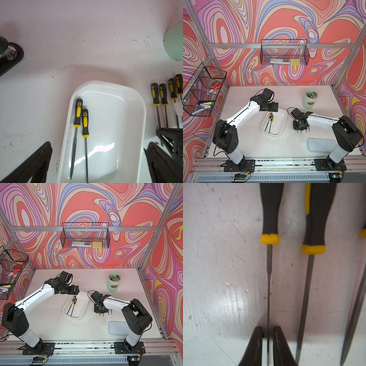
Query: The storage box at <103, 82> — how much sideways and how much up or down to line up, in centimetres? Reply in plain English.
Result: You'd go 1.1 cm to the right and 0.7 cm up.
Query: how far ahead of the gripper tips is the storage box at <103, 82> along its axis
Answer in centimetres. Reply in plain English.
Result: 12.8 cm from the fingertips.
